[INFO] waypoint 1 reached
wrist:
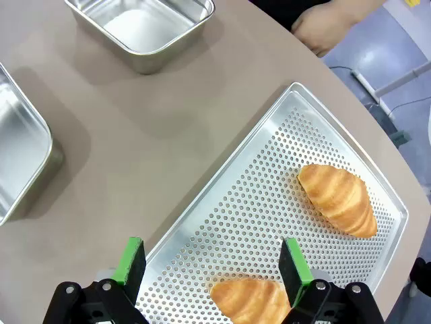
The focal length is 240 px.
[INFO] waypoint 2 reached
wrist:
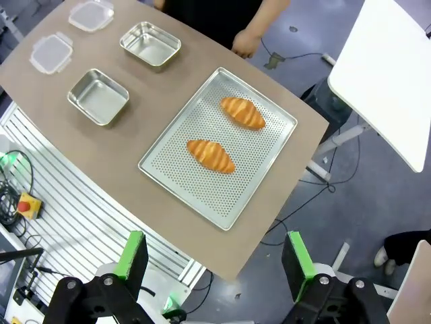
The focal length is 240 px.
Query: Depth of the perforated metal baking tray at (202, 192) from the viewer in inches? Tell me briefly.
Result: 26.2 inches, roughly.
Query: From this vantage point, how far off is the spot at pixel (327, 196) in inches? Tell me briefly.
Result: Around 65.4 inches.
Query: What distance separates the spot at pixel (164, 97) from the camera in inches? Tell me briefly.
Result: About 27.8 inches.
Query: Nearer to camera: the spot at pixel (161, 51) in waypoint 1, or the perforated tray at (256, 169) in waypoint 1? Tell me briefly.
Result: The spot at pixel (161, 51) in waypoint 1, it seems.
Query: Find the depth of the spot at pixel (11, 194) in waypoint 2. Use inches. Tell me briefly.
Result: Maybe 26.9 inches.
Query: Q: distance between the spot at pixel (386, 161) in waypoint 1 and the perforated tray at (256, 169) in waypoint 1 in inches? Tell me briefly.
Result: It's about 9.5 inches.
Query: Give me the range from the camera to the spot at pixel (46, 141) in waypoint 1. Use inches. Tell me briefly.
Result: About 9.2 inches from the camera.
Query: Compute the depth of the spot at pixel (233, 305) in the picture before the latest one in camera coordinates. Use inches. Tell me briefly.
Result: Roughly 8.7 inches.
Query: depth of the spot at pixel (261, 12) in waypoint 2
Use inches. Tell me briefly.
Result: It's roughly 26.4 inches from the lens.
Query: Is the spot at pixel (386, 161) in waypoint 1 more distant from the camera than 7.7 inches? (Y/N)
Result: Y
